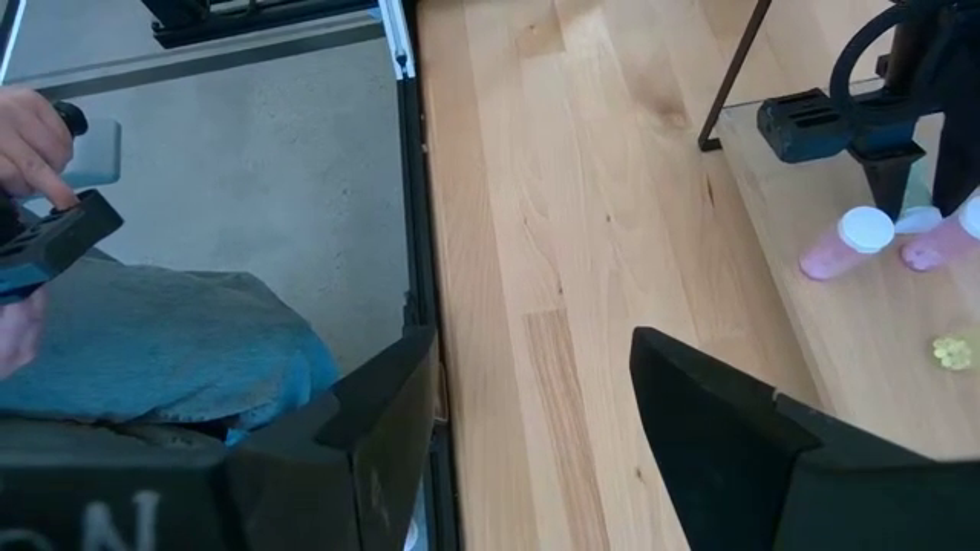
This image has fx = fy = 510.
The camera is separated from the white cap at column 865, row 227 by 284 mm.
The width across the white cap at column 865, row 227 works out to 27 mm.
